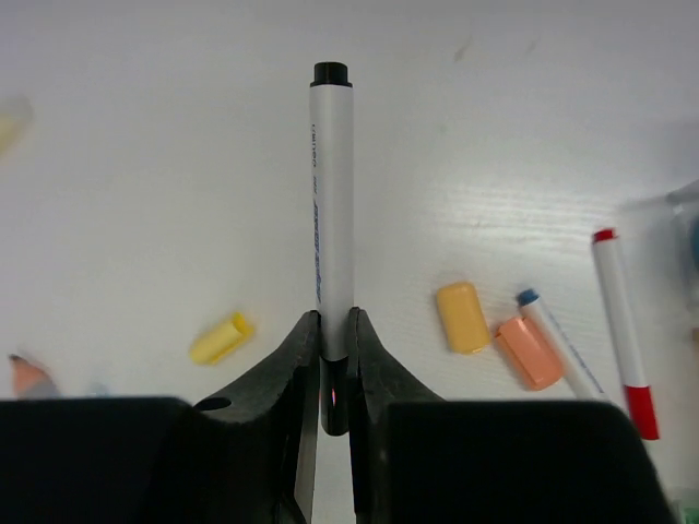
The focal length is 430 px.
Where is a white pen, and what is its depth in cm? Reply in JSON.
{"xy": [331, 90], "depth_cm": 11.9}
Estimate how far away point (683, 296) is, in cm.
24.9
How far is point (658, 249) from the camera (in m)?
0.253
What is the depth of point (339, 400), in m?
0.139
